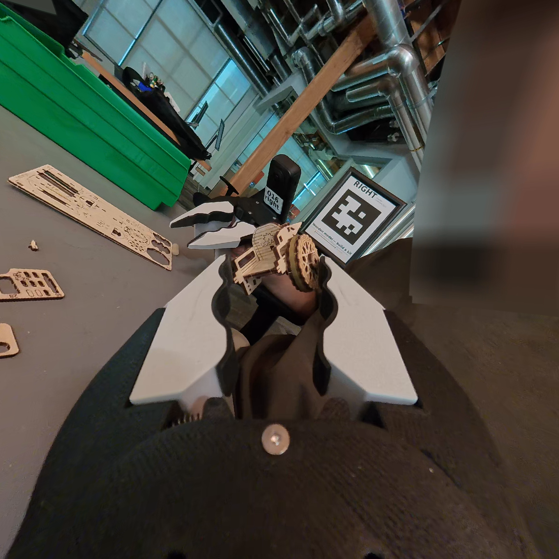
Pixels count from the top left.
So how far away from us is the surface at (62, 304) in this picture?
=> The surface at (62, 304) is at a depth of 17.2 centimetres.
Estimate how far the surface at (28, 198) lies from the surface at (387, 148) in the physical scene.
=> The vector from the surface at (387, 148) to the surface at (28, 198) has a length of 386.4 centimetres.
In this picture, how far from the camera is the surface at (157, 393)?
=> The scene depth at the surface at (157, 393) is 6.3 centimetres.
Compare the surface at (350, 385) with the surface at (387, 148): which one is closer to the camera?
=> In the comparison between the surface at (350, 385) and the surface at (387, 148), the closer to the camera is the surface at (350, 385).
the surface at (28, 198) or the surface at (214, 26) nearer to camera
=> Of the surface at (28, 198) and the surface at (214, 26), the shallower in depth is the surface at (28, 198).
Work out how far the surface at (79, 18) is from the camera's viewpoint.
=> In this image, the depth of the surface at (79, 18) is roughly 204.6 centimetres.
